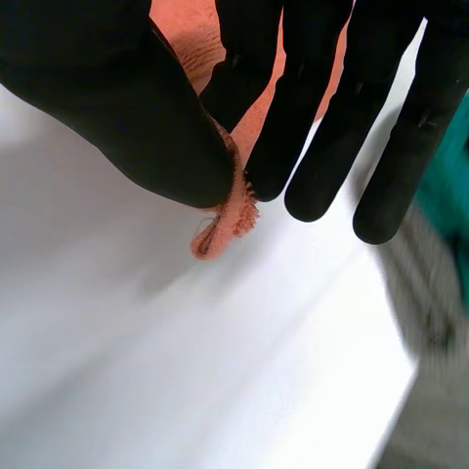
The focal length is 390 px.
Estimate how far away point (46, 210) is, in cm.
17.0
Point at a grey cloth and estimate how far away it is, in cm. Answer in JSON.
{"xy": [416, 259], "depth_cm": 29.9}
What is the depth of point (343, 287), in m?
0.30
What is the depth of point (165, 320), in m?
0.20
